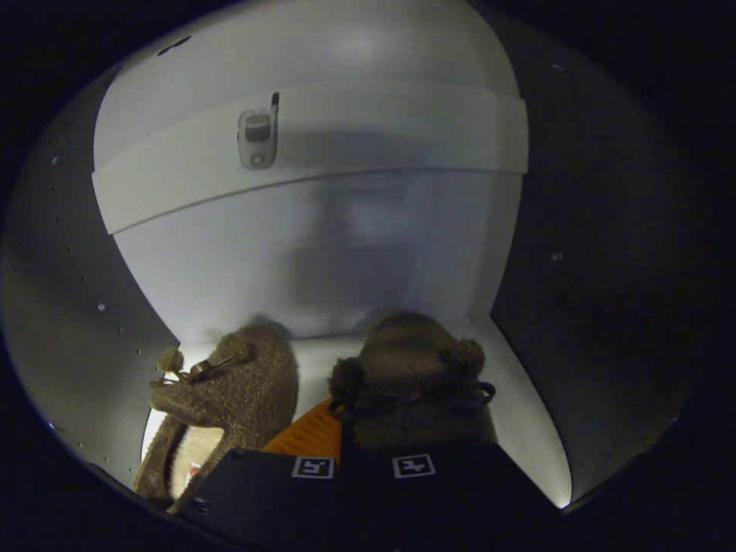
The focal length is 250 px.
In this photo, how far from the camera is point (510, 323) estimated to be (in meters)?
0.187

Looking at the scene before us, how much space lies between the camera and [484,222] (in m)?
0.160

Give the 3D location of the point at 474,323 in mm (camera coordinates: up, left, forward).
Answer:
(-48, -95, 207)

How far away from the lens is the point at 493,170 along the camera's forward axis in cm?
13.6

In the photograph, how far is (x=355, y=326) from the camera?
8.18 inches

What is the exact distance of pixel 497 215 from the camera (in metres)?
0.157

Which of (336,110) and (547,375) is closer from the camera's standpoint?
(336,110)

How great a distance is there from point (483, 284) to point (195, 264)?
0.743 ft

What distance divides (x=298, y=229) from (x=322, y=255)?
2.6 cm

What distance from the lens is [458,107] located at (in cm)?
10.9

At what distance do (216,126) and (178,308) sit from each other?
0.174 metres

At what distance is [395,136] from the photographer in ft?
0.393

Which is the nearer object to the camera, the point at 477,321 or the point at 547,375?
the point at 547,375

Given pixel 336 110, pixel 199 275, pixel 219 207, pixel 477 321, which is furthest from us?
pixel 477 321

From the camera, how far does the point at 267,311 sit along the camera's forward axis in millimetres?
189

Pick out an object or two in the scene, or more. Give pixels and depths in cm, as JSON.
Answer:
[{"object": "cabinet floor", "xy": [534, 428], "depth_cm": 10.6}]

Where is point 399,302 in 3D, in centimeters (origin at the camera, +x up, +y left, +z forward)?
(-2.4, -2.4, 19.6)

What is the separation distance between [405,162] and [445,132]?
0.034m
